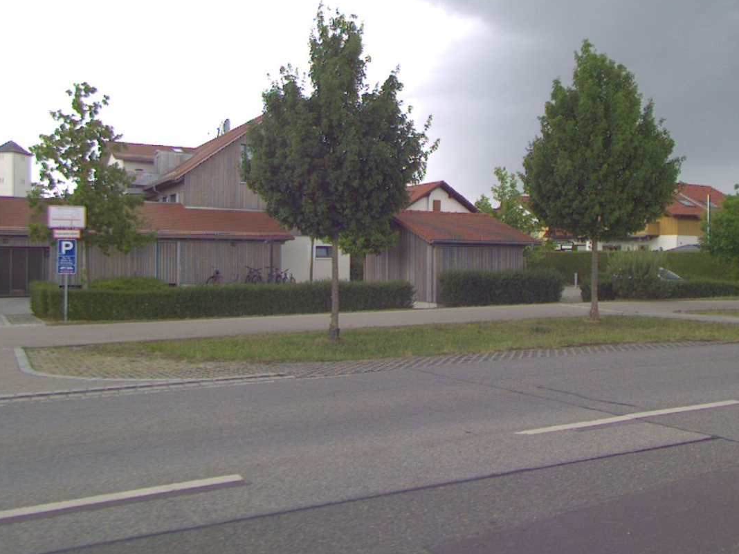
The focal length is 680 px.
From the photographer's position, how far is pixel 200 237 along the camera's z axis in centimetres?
3423

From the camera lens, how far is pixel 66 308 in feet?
55.0

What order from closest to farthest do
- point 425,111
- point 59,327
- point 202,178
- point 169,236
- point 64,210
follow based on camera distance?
1. point 425,111
2. point 59,327
3. point 64,210
4. point 169,236
5. point 202,178

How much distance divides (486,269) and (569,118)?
23.2 ft

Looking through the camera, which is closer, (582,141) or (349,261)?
(582,141)

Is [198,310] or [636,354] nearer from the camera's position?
[636,354]

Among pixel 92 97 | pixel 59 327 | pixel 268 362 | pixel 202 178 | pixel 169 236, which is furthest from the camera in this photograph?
pixel 202 178

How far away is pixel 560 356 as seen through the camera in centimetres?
1014

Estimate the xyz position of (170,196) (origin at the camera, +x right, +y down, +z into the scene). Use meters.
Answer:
(-11.22, -4.37, 38.08)

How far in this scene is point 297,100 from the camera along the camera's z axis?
1255 centimetres

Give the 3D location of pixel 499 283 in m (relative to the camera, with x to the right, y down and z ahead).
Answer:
(4.42, 0.21, 23.25)

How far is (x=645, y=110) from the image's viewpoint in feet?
53.7

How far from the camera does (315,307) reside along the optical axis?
18913 mm

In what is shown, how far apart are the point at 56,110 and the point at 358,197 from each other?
31.5ft

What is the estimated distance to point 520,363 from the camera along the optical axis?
935 centimetres

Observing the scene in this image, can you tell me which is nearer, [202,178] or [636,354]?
[636,354]

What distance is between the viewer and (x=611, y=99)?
53.0ft

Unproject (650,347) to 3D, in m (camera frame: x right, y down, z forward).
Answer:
(4.62, 1.11, 11.32)

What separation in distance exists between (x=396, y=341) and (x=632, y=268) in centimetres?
1473

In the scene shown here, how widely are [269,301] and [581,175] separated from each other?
899 centimetres

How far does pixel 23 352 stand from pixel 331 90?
6.64 meters

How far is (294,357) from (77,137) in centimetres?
947

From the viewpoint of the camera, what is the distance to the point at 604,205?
640 inches
